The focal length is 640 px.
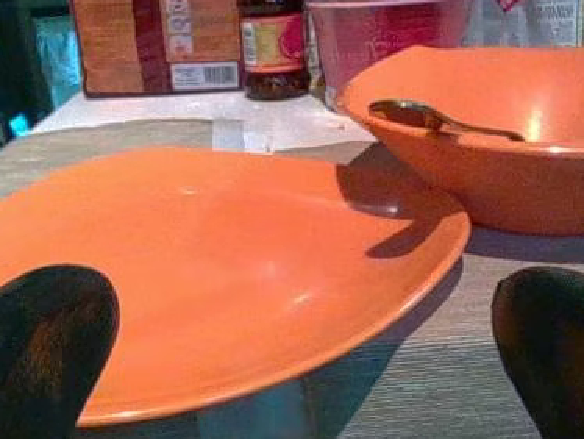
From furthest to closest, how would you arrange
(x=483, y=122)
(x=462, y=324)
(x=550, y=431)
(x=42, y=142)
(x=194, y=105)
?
(x=194, y=105)
(x=42, y=142)
(x=483, y=122)
(x=462, y=324)
(x=550, y=431)

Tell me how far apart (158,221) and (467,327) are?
0.15 metres

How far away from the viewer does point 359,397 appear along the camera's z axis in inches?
8.40

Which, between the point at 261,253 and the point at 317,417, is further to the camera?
the point at 261,253

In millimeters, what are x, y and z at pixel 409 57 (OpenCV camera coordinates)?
(65, -90, 360)

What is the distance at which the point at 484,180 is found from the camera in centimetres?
23.1

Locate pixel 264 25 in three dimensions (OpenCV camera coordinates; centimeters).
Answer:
(-2.3, -16.0, 52.8)

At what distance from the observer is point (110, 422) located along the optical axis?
0.15 m

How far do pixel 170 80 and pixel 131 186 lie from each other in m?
0.28

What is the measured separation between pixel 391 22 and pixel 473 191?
231 mm

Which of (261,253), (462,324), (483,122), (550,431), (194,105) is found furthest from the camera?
(194,105)

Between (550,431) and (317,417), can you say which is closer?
(550,431)

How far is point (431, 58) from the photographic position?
362 mm

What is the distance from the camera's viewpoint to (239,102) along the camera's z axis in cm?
55.3

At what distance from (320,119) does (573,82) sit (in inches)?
7.44

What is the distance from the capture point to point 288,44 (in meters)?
0.53

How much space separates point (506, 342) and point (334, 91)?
1.331ft

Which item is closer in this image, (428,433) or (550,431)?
(550,431)

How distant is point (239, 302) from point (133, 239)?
8.0 centimetres

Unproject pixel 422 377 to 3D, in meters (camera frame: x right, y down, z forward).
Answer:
(0.043, 0.052, 0.211)

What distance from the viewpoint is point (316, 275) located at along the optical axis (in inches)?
9.43

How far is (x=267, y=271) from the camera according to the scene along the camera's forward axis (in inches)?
9.68

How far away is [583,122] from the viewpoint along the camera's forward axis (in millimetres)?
337
